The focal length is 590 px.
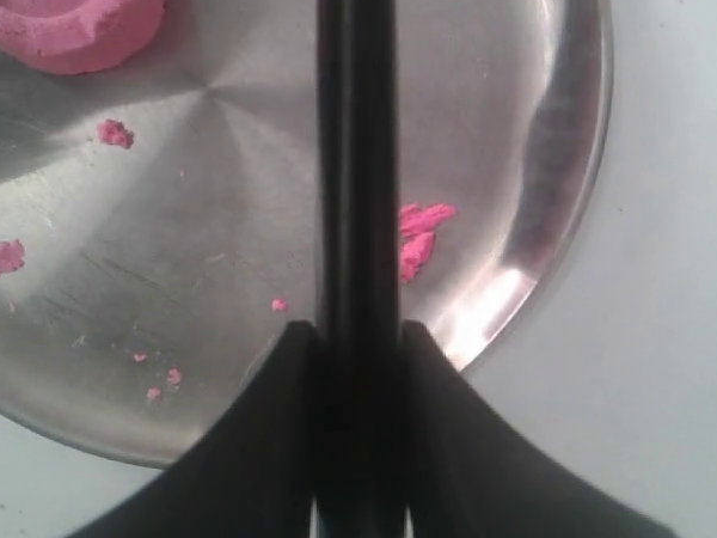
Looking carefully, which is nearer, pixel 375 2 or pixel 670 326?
pixel 375 2

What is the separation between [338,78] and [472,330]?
0.12 m

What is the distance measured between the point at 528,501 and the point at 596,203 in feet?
0.55

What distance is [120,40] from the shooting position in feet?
0.59

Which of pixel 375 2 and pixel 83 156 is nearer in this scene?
pixel 375 2

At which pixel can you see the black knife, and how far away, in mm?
[355,163], 106 mm

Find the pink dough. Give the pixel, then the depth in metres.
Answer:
(72, 24), 0.168 metres

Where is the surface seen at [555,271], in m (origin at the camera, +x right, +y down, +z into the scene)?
(0.069, 0.001, 0.210)

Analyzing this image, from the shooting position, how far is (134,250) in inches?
8.10

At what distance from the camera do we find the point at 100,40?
0.17 meters

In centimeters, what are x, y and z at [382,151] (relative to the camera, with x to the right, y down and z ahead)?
(0.4, -2.2, 10.7)

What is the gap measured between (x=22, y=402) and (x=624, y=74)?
0.780ft

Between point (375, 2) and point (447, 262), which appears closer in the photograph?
point (375, 2)

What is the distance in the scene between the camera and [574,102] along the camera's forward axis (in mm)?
198

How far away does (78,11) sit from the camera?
0.545ft

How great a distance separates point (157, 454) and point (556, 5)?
0.20 metres

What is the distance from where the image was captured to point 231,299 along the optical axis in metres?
0.21

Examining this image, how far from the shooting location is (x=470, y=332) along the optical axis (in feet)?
0.68

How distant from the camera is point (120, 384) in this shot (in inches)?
8.28
